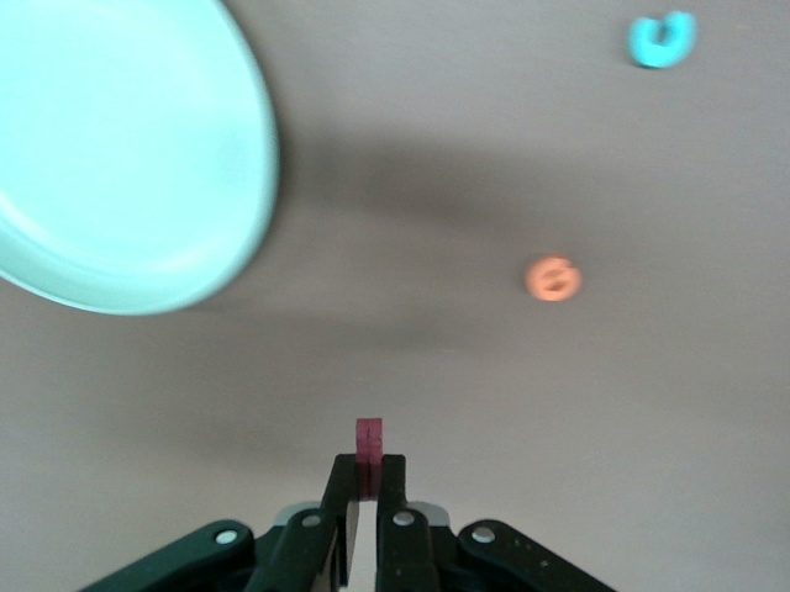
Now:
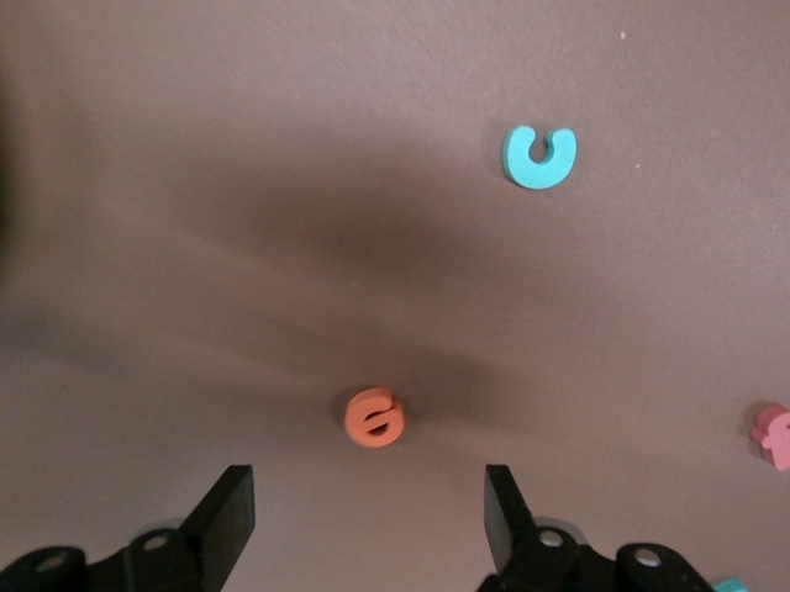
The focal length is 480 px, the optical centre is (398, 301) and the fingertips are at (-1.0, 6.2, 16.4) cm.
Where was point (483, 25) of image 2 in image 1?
out of view
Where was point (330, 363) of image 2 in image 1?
[512, 240]
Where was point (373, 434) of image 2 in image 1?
[553, 291]
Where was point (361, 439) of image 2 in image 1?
[544, 296]
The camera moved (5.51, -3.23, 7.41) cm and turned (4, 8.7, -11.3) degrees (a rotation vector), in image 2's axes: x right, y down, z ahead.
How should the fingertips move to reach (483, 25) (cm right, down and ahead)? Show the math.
In image 1: out of view, so can't triangulate
Depth ≈ 16.0 cm
Right of the camera = (x − centre x) × depth / focal length = (483 − 398) × 16.0 / 480 = 2.8 cm
Down from the camera = (y − centre y) × depth / focal length = (25 − 301) × 16.0 / 480 = -9.2 cm
From the fingertips = (right, down, depth) − fingertips = (2.8, -9.2, 16.0) − (-1.0, 6.2, 16.4) = (3.8, -15.4, -0.4) cm
If I closed now, would that point be between the fingertips? no
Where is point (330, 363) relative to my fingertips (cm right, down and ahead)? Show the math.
In image 1: (512, 240)
Lens distortion: small
Corrected for the turn = (512, 240) rotated by (-4, -8.7, 11.3) degrees = (443, 290)
Disparity in x = 443 − 330 = 113 px
Pixels from centre = 443 − 398 = 45 px
Depth = (focal length × move right − pixels from centre × move ahead) / disparity = (480 × 5.51 − 45 × 7.41) / 113 = (2644.8 − 333.45) / 113 = 2311.35 / 113 = 20.5 cm
Right of the camera = (x − centre x) × depth / focal length = (330 − 398) × 20.5 / 480 = -2.9 cm
Down from the camera = (y − centre y) × depth / focal length = (363 − 301) × 20.5 / 480 = 2.6 cm
From the fingertips = (right, down, depth) − fingertips = (-2.9, 2.6, 20.5) − (-1.0, 6.2, 16.4) = (-1.9, -3.6, 4.1) cm
If I closed now, would that point be between the fingertips? no
